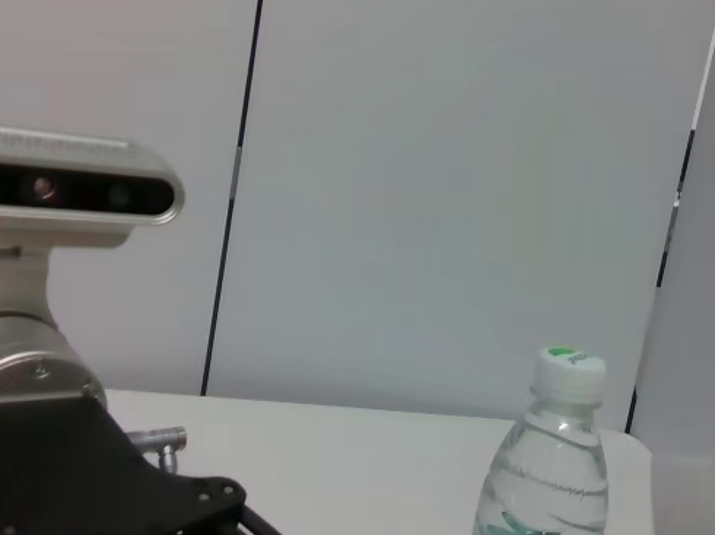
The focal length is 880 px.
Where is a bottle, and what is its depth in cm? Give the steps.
Location: (550, 486)
Endpoints: (490, 463), (606, 480)
Apparent span = √((606 − 490)² + (480 − 463)²) = 117 px
Physical span ≈ 5.3 cm
Distance from the camera = focal length × physical span ÷ apparent span = 880 × 5.3 ÷ 117 = 39.9 cm
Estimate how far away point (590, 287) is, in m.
0.84
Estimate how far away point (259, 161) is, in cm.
76.2
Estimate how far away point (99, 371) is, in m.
0.77
